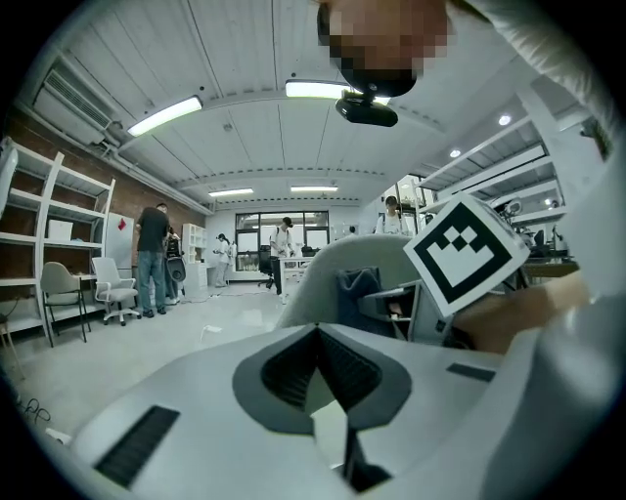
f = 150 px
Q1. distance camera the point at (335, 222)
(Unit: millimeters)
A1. 5202 millimeters.

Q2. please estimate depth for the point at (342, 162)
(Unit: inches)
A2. 121.4 inches.

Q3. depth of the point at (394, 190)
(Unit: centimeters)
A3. 587.2 centimeters.

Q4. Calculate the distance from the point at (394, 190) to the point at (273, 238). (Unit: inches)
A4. 229.2 inches.

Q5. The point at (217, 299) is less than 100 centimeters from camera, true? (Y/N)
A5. N.

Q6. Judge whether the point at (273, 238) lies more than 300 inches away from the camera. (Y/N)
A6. N.

